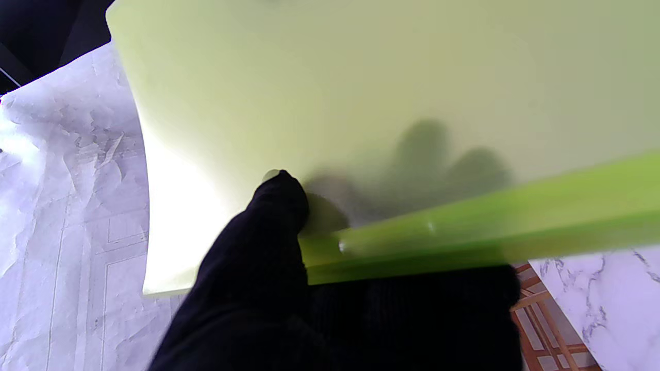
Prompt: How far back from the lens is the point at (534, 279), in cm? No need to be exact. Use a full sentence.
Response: The estimated depth of the point at (534, 279) from the camera is 50 cm.

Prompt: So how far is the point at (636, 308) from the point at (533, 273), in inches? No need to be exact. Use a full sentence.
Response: The estimated distance from the point at (533, 273) to the point at (636, 308) is 10 in.

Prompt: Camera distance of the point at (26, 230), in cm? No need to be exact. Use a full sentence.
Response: The point at (26, 230) is at a depth of 61 cm.

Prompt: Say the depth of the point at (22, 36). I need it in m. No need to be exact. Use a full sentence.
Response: In camera coordinates, the point at (22, 36) has a depth of 2.40 m.

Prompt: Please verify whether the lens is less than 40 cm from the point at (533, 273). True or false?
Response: false

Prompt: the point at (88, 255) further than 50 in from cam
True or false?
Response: false

